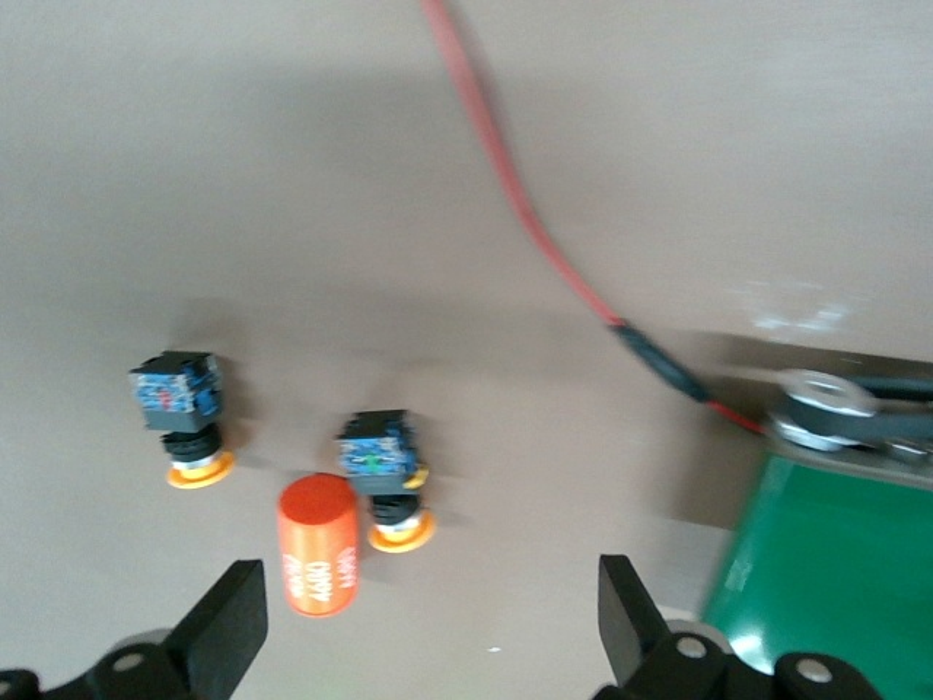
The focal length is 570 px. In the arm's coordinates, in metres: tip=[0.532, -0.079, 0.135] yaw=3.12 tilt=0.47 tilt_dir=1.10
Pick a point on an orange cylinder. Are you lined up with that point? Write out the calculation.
Orange cylinder: pixel (318, 533)
Going straight down, the gripper lands at: (510, 341)
Gap right in the image ~ -0.105 m
Gap up in the image ~ -0.113 m
Image right, in the arm's axes = (cos(yaw), sin(yaw)) = (cos(3.12), sin(3.12)) = (-1.000, 0.022)
Image up, in the arm's axes = (-sin(yaw), cos(yaw)) = (-0.022, -1.000)
Move = gap right * image right + gap up * image up = -0.105 * (-1.000, 0.022) + (-0.113) * (-0.022, -1.000) = (0.107, 0.111) m
New position = tip + move = (0.532, -0.079) + (0.107, 0.111) = (0.639, 0.032) m
Distance to move = sqrt(0.107**2 + 0.111**2) = 0.154 m
Lined up (within 0.02 m)? 0.154 >= 0.02, so no
